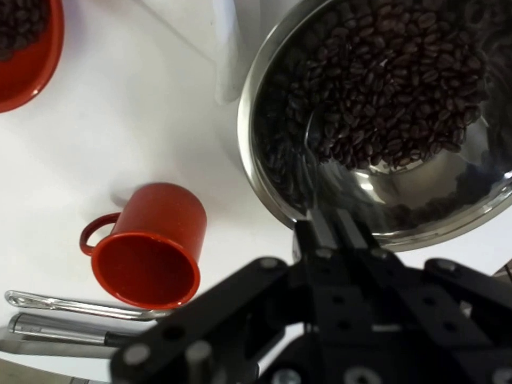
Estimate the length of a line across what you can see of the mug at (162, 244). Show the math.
Real size ≈ 10.9 cm
Edge pixels: (103, 288), (205, 213)
Size in the image = √((205 − 103)² + (288 − 213)²) = 127 px
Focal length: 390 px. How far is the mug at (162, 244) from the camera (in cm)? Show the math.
Distance = focal length × real size / size in the image = 390 × 10.9 / 127 = 33.5 cm
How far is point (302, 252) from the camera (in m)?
0.139
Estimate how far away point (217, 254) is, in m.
0.415
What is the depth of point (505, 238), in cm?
37.2
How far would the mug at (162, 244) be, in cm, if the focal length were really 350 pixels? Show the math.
Distance = focal length × real size / size in the image = 350 × 10.9 / 127 = 30.0 cm
